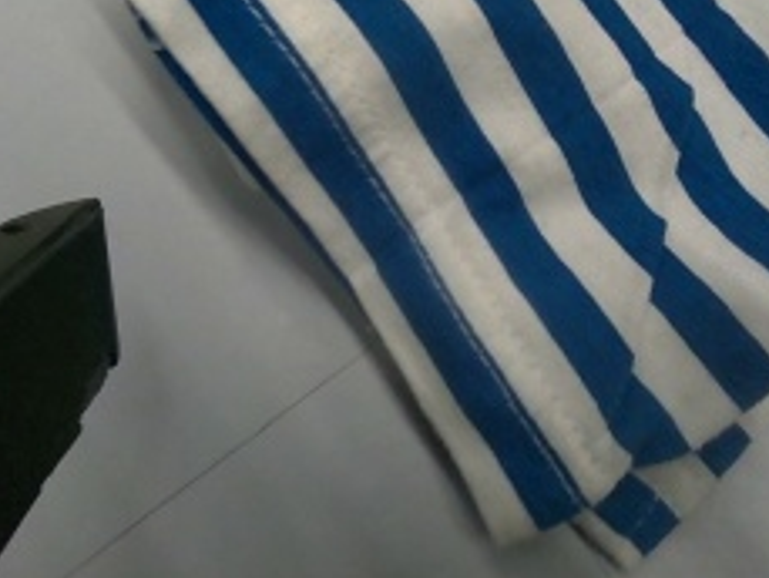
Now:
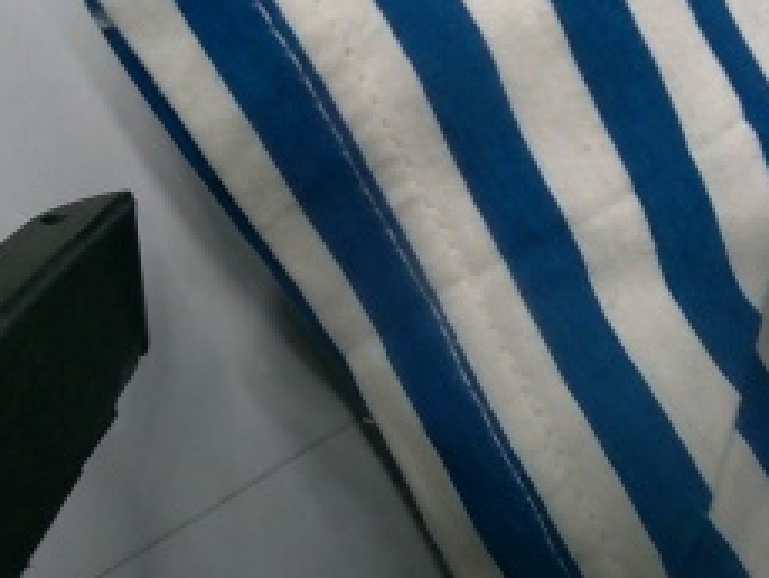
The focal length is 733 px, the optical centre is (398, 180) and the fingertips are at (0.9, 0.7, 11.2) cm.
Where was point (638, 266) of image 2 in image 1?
[561, 191]
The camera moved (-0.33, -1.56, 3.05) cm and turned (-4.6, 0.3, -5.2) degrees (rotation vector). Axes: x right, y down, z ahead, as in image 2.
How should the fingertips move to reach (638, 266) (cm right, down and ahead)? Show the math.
In image 1: (561, 191)
Lens distortion: small
Corrected for the turn = (561, 191) rotated by (4.6, -0.3, 5.2) degrees = (558, 147)
Parallax in y = 147 - 266 = -119 px
Pixels from centre = 147 - 180 = -33 px
Depth = (focal length * move down - pixels from centre * move ahead) / parallax = (733 * (-1.56) - (-33) * 3.05) / (-119) = (-1143.48 - (-100.65)) / (-119) = -1042.83 / (-119) = 8.8 cm
Right of the camera = (x - centre x) * depth / focal length = (638 - 398) * 8.8 / 733 = 2.9 cm
Down from the camera = (y - centre y) * depth / focal length = (266 - 180) * 8.8 / 733 = 1.0 cm
From the fingertips = (right, down, depth) - fingertips = (2.9, 1.0, 8.8) - (0.9, 0.7, 11.2) = (2.0, 0.3, -2.4) cm
If I closed now, would that point be between the fingertips? maybe
